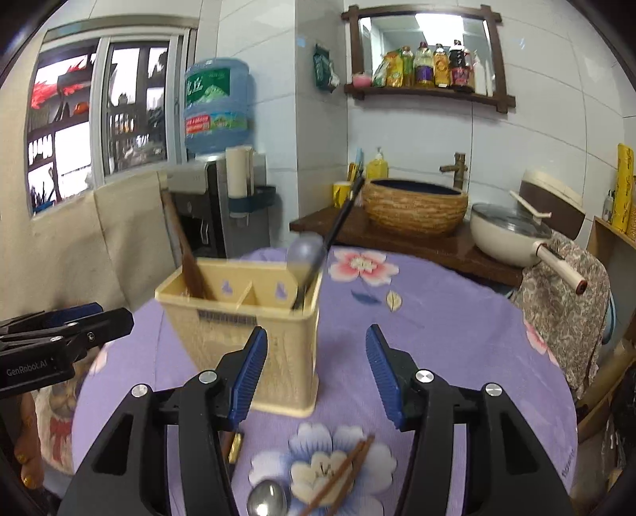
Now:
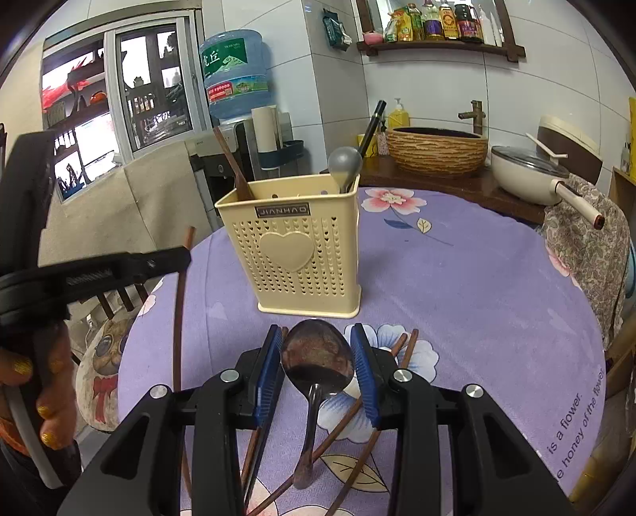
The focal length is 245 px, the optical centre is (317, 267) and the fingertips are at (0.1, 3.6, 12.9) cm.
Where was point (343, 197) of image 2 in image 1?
[295, 319]
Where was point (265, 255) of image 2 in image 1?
[210, 353]
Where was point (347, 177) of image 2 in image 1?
[308, 274]
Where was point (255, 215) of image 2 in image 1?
[197, 316]
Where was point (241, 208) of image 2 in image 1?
[182, 308]
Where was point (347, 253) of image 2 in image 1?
[300, 365]
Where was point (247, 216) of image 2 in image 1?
[189, 316]
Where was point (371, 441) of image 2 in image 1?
out of view
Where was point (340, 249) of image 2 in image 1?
[291, 360]
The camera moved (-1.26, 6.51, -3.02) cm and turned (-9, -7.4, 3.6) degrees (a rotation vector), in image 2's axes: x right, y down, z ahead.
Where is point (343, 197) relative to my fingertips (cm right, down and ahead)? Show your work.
Match in image 1: (295, 319)
Lens distortion: small
Without the rotation = (295, 319) rotated by (9, 7.4, -3.6) degrees = (329, 280)
Parallax in y = 280 - 197 = 83 px
Pixels from centre = 280 - 267 = 13 px
Depth = (focal length × move down - pixels from centre × move ahead) / parallax = (245 × 6.51 - 13 × (-3.02)) / 83 = (1594.95 - (-39.26)) / 83 = 1634.21 / 83 = 19.7 cm
Right of the camera ≈ 2.1 cm
Down from the camera ≈ -5.8 cm
From the fingertips = (right, down, depth) - fingertips = (2.1, -5.8, 19.7) - (0.1, 3.6, 12.9) = (2.0, -9.4, 6.8) cm
Between the fingers? no
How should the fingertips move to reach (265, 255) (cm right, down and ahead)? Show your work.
Match in image 1: (210, 353)
Lens distortion: too large to triangulate
Depth by eye ≈ 25.5 cm
Right of the camera = (x - centre x) × depth / focal length = (265 - 317) × 25.5 / 245 = -5.4 cm
Down from the camera = (y - centre y) × depth / focal length = (255 - 267) × 25.5 / 245 = -1.2 cm
From the fingertips = (right, down, depth) - fingertips = (-5.4, -1.2, 25.5) - (0.1, 3.6, 12.9) = (-5.5, -4.8, 12.6) cm
Between the fingers? no
